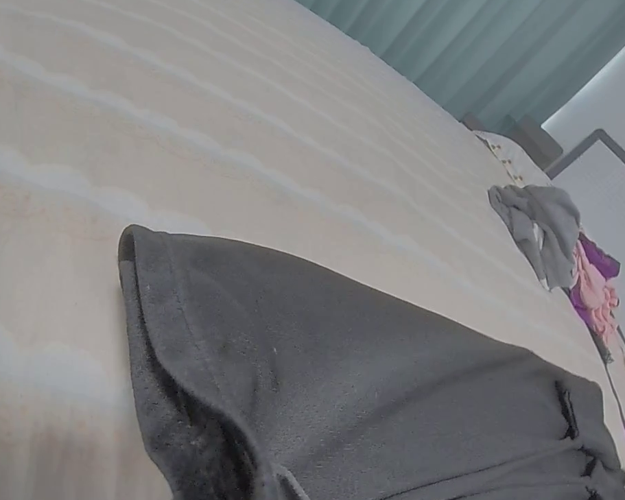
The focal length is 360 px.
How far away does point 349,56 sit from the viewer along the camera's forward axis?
0.752 meters

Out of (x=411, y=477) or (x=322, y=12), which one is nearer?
(x=411, y=477)

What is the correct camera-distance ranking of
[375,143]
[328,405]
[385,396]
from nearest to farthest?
1. [328,405]
2. [385,396]
3. [375,143]

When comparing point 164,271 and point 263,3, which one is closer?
point 164,271

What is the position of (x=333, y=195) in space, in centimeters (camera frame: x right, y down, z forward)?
(1.5, -3.8, 25.3)

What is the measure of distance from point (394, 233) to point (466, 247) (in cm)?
14.7

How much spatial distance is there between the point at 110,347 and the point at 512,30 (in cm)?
192.3

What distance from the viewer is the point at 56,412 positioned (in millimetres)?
73

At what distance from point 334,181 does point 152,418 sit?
0.215 metres

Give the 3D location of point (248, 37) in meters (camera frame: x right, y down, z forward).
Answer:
(-0.068, -0.259, 0.396)

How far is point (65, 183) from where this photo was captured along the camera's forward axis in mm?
119

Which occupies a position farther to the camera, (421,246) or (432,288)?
(421,246)

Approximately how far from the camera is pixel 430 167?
0.503 metres

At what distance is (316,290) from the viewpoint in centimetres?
16.3

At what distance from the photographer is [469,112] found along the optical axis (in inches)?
68.28

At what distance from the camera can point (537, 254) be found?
0.571m

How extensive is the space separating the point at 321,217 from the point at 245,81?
0.157 m

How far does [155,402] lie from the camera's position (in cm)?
8.8

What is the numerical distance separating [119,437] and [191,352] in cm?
3.2

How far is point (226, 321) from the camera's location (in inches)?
4.75

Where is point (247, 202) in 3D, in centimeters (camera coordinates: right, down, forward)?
(-3.4, -2.5, 18.6)

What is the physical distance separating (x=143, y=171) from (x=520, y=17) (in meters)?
1.861

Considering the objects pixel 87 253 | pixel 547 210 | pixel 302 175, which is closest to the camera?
pixel 87 253
